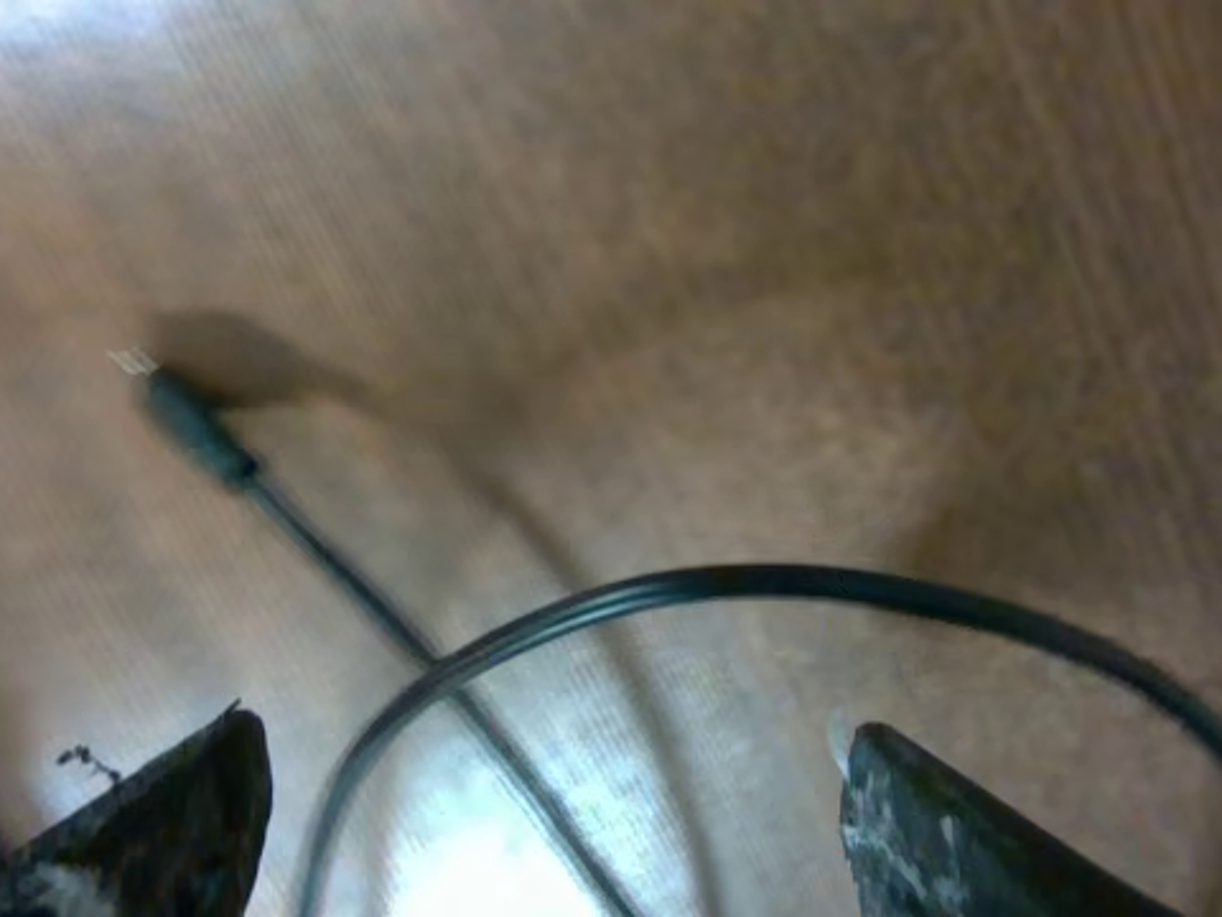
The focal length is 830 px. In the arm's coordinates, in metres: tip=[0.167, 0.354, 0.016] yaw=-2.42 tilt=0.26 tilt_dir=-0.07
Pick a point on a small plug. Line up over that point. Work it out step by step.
Small plug: at (182, 408)
Spot straight below the gripper: (595, 657)
Offset right in the image ≈ -0.062 m
Offset up in the image ≈ 0.034 m
Image right, in the arm's axes = (cos(yaw), sin(yaw)) = (cos(-2.42), sin(-2.42)) = (-0.751, -0.661)
Image up, in the arm's axes = (-sin(yaw), cos(yaw)) = (0.661, -0.751)
Move = offset right · image right + offset up · image up = -0.062 · (-0.751, -0.661) + 0.034 · (0.661, -0.751) = (0.069, 0.015) m
Goal = tip + move = (0.167, 0.354) + (0.069, 0.015) = (0.236, 0.369) m
Length of the move = √(0.069² + 0.015²) = 0.071 m
Lined up before the move (within 0.02 m)? 0.071 ≥ 0.02, so no
